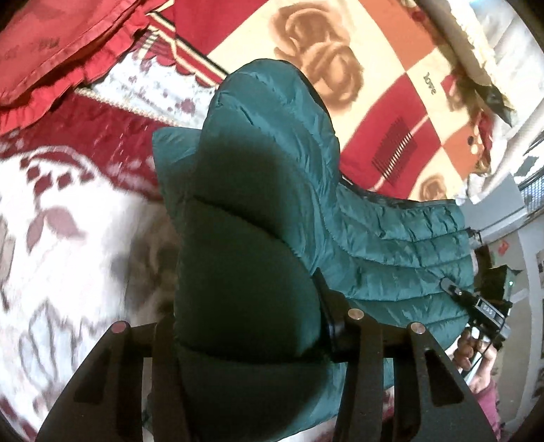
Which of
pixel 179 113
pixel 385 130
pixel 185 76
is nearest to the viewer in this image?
pixel 185 76

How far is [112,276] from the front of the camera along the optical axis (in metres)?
0.146

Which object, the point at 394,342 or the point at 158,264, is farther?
the point at 158,264

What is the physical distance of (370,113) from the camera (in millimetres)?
348

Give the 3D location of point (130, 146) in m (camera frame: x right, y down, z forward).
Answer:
(-0.180, -0.096, 0.224)

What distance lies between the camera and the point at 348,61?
0.279 metres

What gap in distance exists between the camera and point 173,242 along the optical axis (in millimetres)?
200

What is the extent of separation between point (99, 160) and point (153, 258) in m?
0.146

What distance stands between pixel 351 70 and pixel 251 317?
396 mm

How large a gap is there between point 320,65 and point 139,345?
392 mm

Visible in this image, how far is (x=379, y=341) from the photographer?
0.062m

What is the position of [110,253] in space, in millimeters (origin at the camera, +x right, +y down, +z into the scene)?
(-145, 29, 154)

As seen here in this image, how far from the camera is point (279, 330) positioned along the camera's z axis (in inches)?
2.65

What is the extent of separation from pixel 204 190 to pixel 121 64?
11.48 inches

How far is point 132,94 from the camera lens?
0.223 meters

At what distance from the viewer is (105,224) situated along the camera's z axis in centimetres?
16.5

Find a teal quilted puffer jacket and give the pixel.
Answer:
[270, 189]

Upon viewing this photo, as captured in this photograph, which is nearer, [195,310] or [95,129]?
[195,310]

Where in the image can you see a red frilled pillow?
(58, 51)
